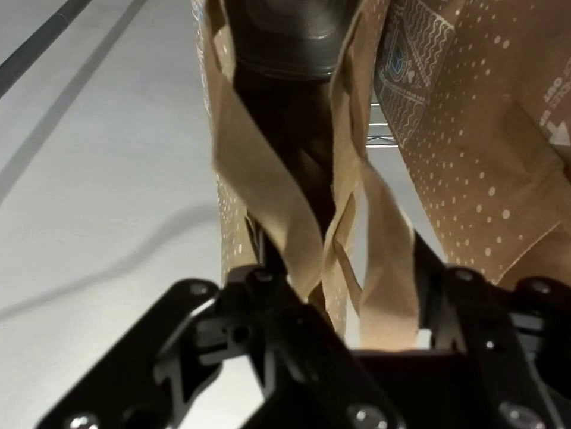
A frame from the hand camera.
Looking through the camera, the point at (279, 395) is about 86 mm away.
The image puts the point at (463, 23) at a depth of 308 mm.
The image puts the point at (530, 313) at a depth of 120 mm.
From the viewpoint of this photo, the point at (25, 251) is 577 mm away.
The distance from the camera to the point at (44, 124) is 766 mm.
